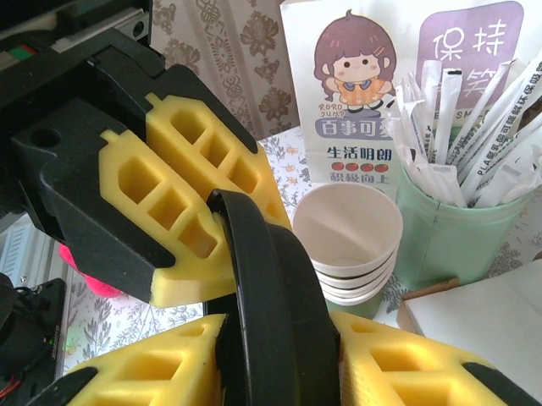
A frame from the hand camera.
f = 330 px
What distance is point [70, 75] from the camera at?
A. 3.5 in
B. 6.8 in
A. 3.5 in
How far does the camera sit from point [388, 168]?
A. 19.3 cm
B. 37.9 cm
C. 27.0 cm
B. 37.9 cm
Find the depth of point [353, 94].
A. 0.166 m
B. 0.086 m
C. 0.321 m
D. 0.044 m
C. 0.321 m
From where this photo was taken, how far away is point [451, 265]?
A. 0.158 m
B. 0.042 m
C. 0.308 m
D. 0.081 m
C. 0.308 m
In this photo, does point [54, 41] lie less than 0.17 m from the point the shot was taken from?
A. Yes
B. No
A. Yes
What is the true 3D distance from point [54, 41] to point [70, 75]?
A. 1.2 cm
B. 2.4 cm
B. 2.4 cm
